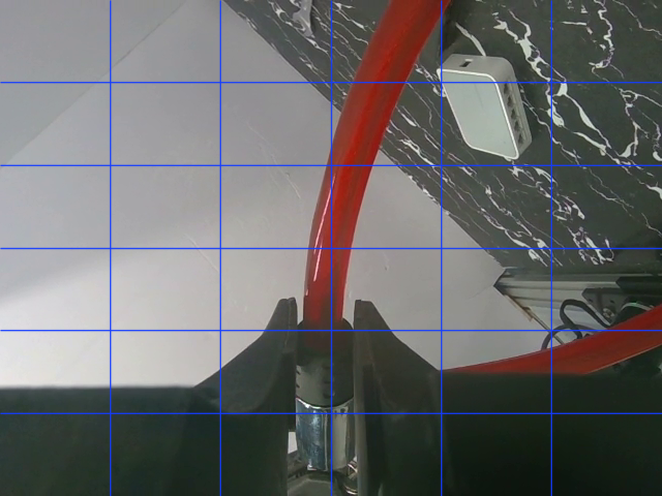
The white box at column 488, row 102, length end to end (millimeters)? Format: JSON {"estimate_mm": 110}
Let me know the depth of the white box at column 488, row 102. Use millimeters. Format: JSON {"estimate_mm": 410}
